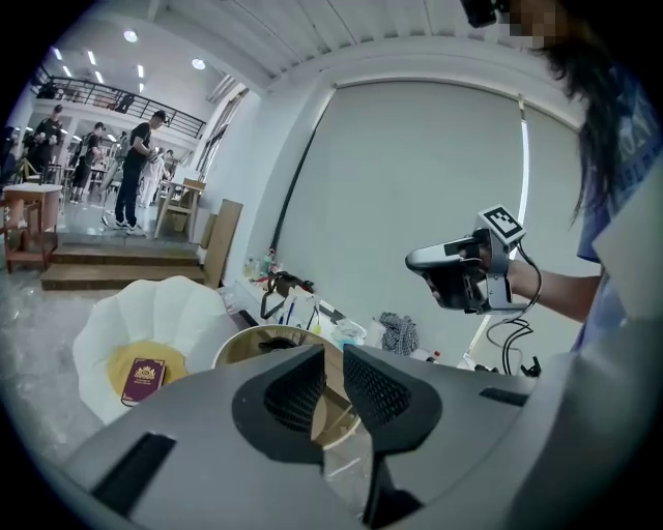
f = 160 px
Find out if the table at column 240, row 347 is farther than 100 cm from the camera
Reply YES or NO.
NO
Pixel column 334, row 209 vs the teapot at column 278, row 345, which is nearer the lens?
The teapot at column 278, row 345
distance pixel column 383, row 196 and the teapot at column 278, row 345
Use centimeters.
100 cm
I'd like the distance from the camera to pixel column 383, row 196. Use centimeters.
95 cm
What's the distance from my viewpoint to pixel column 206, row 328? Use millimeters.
629 mm
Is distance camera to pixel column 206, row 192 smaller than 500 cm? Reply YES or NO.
YES
